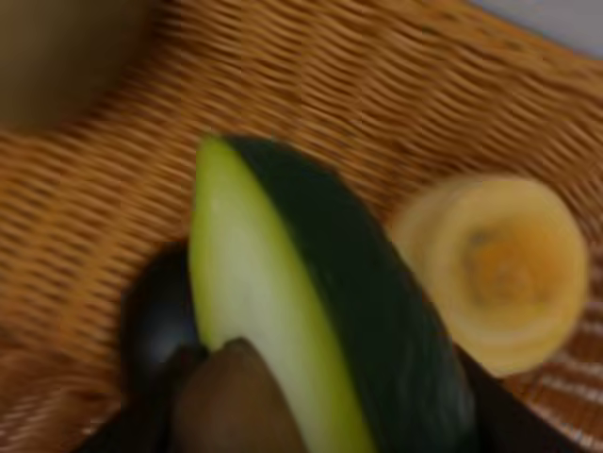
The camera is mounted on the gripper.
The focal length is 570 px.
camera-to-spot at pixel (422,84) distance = 23.0 centimeters
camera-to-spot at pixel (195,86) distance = 24.1 centimeters
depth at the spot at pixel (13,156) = 23.2 centimeters
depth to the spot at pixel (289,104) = 24.1 centimeters
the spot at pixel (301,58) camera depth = 23.5 centimeters
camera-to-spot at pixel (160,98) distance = 23.9 centimeters
